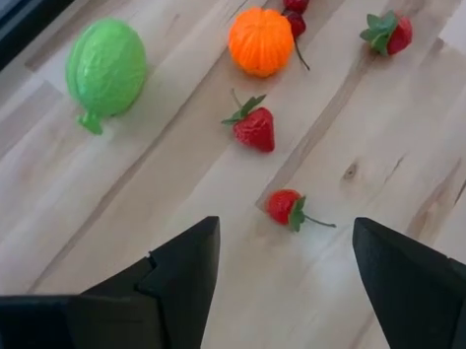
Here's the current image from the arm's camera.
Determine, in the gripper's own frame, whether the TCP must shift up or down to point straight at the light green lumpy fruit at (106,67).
Up
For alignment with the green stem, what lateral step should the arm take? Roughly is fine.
2 cm right
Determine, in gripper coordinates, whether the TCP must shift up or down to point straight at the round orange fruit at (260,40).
Up
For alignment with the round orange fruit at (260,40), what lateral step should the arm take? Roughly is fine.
1 cm left
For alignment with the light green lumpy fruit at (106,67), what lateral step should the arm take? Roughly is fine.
12 cm left
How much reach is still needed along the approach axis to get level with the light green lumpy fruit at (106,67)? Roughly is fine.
About 13 cm
